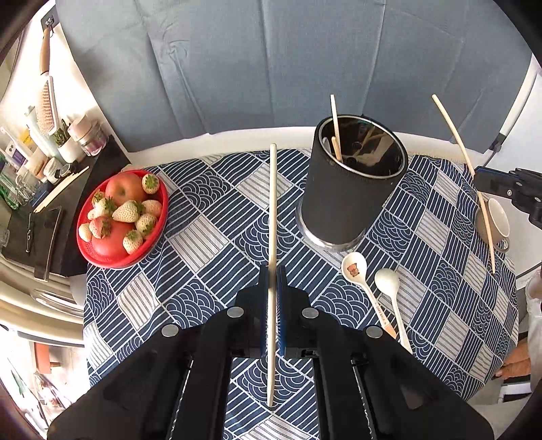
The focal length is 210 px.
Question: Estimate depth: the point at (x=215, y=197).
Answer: Approximately 0.356 m.

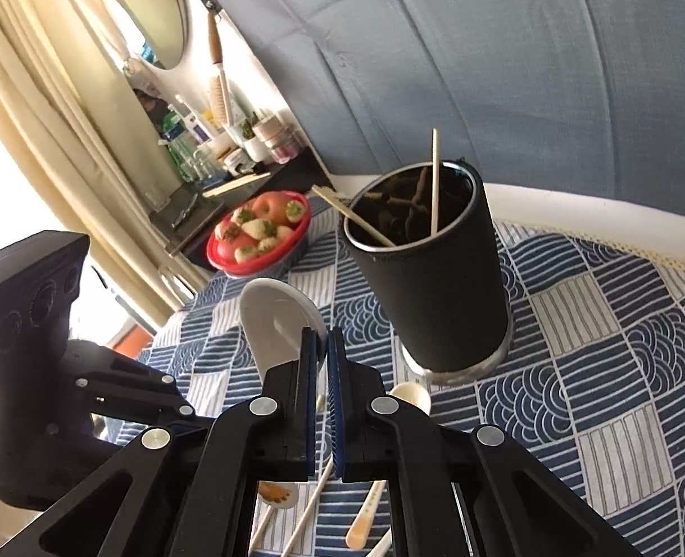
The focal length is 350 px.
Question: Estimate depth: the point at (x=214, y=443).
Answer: Approximately 0.065 m.

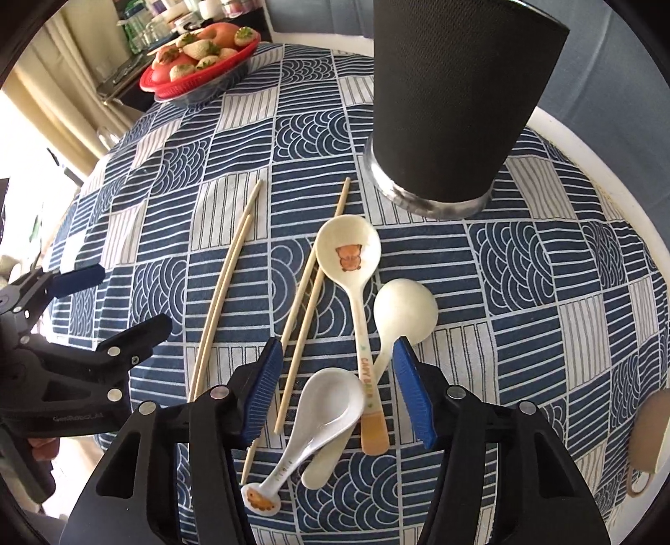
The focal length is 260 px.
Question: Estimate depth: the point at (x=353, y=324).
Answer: Approximately 0.163 m.

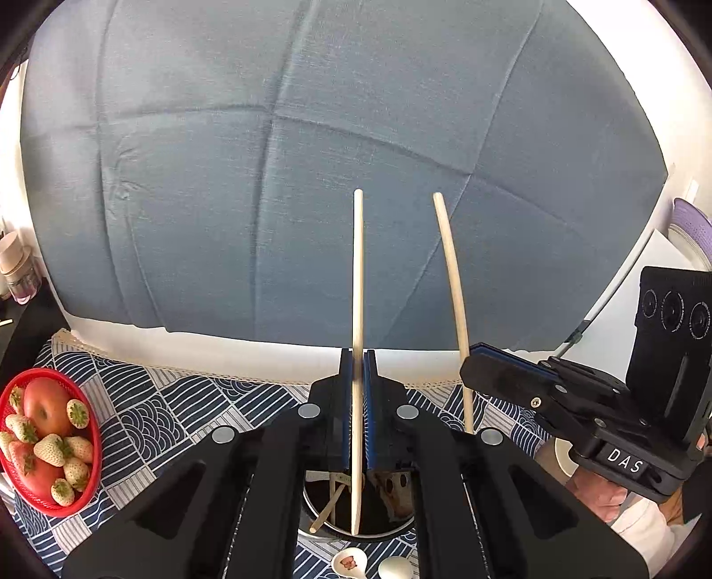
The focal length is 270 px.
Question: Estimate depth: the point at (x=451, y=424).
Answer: Approximately 0.384 m.

